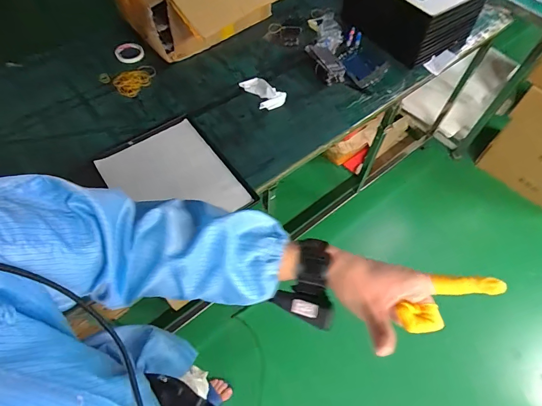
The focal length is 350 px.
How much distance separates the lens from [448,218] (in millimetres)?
1881

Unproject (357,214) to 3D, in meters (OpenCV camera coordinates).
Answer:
(0.486, 0.065, 1.981)

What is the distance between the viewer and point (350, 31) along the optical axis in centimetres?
123.4

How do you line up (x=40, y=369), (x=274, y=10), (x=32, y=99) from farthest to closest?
(x=274, y=10) → (x=32, y=99) → (x=40, y=369)

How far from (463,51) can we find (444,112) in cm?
54.9

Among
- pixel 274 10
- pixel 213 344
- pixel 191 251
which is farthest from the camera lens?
pixel 213 344

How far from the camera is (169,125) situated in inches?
40.28

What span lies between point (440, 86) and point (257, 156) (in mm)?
1192

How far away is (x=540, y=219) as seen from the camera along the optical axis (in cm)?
176.4

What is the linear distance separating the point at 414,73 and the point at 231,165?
0.70 m

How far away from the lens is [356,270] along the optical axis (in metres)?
0.38

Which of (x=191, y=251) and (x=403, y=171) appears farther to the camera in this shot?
(x=403, y=171)

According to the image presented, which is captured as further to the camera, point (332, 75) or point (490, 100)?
point (490, 100)

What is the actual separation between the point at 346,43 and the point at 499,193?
1.21 m

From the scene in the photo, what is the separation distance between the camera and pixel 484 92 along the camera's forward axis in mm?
1664

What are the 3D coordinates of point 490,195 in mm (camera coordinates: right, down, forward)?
(1152, -42, 1854)

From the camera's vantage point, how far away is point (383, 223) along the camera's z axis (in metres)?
1.95

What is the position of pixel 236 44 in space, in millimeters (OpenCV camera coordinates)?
(-126, -580, 1290)

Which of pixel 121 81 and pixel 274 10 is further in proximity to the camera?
pixel 274 10

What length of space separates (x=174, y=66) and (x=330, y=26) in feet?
1.83

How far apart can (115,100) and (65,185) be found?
2.798 feet

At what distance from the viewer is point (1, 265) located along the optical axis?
273 mm

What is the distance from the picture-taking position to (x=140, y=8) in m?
1.00
